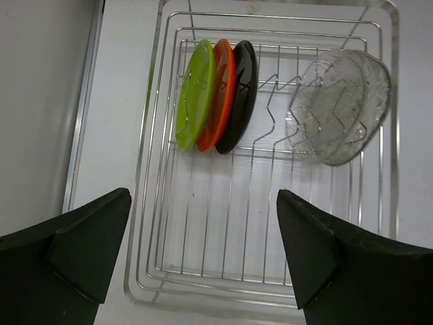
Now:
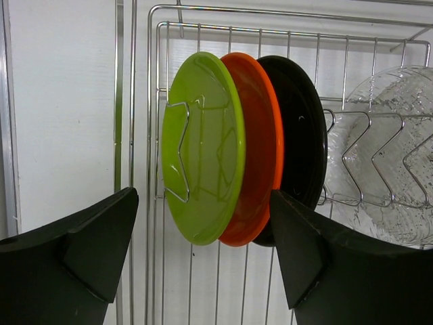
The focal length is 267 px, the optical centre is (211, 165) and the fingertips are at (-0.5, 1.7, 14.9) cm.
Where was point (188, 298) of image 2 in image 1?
[185, 230]
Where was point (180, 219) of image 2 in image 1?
[182, 143]
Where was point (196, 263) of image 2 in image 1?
[194, 201]
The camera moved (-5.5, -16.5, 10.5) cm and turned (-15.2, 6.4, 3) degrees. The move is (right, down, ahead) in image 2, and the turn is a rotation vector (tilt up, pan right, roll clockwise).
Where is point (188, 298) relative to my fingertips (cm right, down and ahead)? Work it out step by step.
Match in image 1: (185, 230)
Lens distortion: small
Without the rotation = (185, 230) rotated by (15.2, -6.4, -3) degrees = (157, 160)
Disparity in y = 160 - 298 = -138 px
Pixels from centre = 160 - 165 = -5 px
Depth = (focal length * move down - pixels from centre * move ahead) / disparity = (267 * (-16.5) - (-5) * 10.5) / (-138) = (-4405.5 - (-52.5)) / (-138) = -4353 / (-138) = 31.5 cm
Right of the camera ≈ -2.8 cm
Down from the camera ≈ 15.9 cm
From the fingertips = (right, down, depth) - fingertips = (-2.8, 15.9, 31.5) - (-0.5, 1.7, 14.9) = (-2.3, 14.2, 16.6) cm
Between the fingers? no
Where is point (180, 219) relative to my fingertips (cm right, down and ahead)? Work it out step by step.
Match in image 1: (182, 143)
Lens distortion: small
Without the rotation = (182, 143) rotated by (15.2, -6.4, -3) degrees = (145, 70)
Disparity in y = 70 - 219 = -149 px
Pixels from centre = 70 - 165 = -95 px
Depth = (focal length * move down - pixels from centre * move ahead) / disparity = (267 * (-16.5) - (-95) * 10.5) / (-149) = (-4405.5 - (-997.5)) / (-149) = -3408 / (-149) = 22.9 cm
Right of the camera = (x - centre x) * depth / focal length = (180 - 211) * 22.9 / 267 = -2.7 cm
Down from the camera = (y - centre y) * depth / focal length = (219 - 165) * 22.9 / 267 = 4.6 cm
From the fingertips = (right, down, depth) - fingertips = (-2.7, 4.6, 22.9) - (-0.5, 1.7, 14.9) = (-2.2, 2.9, 8.0) cm
Between the fingers? no
